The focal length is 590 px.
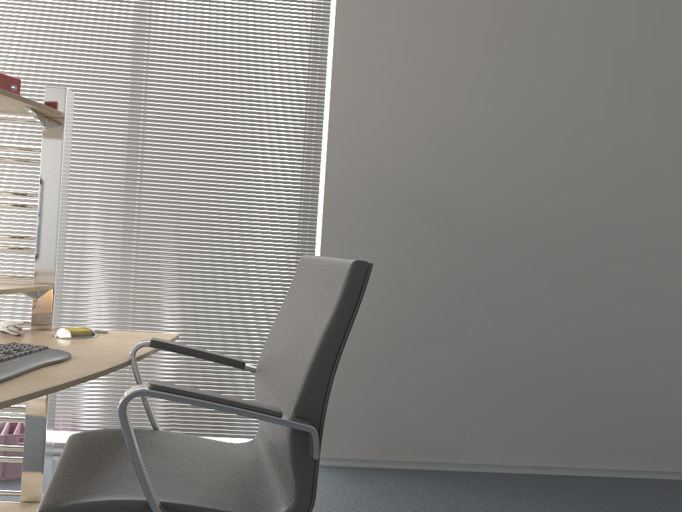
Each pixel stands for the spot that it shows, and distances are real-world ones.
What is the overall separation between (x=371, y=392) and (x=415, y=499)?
1.86ft

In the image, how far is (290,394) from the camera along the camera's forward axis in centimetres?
131

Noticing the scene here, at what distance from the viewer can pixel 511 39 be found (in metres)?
3.00

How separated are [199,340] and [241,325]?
22cm

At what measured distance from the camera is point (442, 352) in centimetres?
299

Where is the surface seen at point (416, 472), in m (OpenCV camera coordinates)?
(0.37, 1.07, 2.92)

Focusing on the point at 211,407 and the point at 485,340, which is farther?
the point at 485,340

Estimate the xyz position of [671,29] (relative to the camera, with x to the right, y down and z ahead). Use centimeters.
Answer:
(171, -117, 306)

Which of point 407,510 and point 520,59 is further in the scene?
point 520,59

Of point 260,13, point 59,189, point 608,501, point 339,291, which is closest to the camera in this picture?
point 339,291

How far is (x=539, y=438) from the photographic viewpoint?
3031mm

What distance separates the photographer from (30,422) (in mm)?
2026

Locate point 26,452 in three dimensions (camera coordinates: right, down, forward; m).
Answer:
(-1.08, 0.67, 2.03)

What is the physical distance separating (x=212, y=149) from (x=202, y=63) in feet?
1.42

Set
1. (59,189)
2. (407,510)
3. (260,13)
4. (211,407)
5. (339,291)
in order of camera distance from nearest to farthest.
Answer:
(211,407), (339,291), (59,189), (407,510), (260,13)

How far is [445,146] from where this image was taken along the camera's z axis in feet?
9.79

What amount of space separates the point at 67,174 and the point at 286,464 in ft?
4.45

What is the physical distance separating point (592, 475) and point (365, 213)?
5.81 feet

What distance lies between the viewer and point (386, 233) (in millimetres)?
2968

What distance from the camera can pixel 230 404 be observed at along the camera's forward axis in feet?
3.84

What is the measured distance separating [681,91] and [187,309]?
277 centimetres

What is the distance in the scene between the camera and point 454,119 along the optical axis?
2.98 m

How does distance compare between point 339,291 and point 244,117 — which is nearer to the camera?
point 339,291
